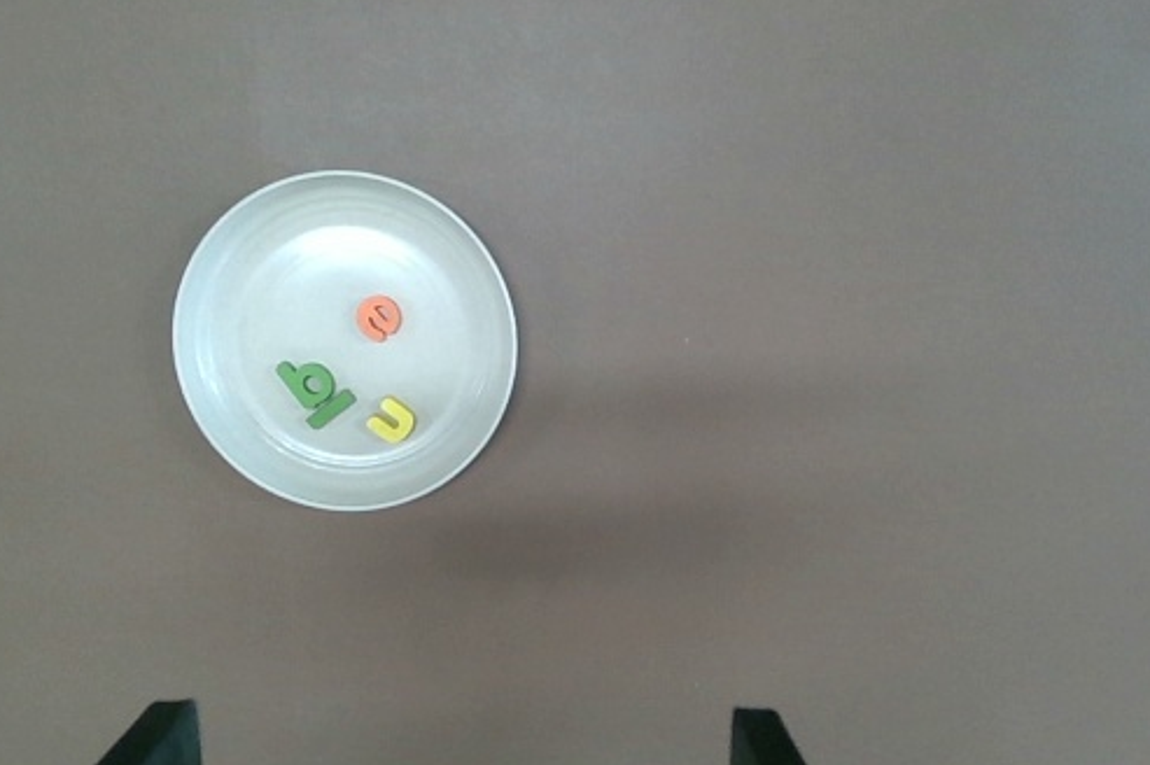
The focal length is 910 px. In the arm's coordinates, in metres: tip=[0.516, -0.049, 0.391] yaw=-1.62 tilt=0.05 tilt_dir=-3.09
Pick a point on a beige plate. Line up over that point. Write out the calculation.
Beige plate: pixel (248, 278)
Going straight down, the gripper lands at: (505, 395)
Gap right in the image: about -0.151 m
Gap up in the image: about 0.069 m
Image right, in the arm's axes = (cos(yaw), sin(yaw)) = (cos(-1.62), sin(-1.62)) = (-0.049, -0.999)
Image up, in the arm's axes = (-sin(yaw), cos(yaw)) = (0.999, -0.049)
Move = gap right * image right + gap up * image up = -0.151 * (-0.049, -0.999) + 0.069 * (0.999, -0.049) = (0.076, 0.147) m
New position = tip + move = (0.516, -0.049) + (0.076, 0.147) = (0.592, 0.098) m
Length of the move = sqrt(0.076^2 + 0.147^2) = 0.165 m
Lined up before moving (within 0.02 m)? 0.165 >= 0.02, so no
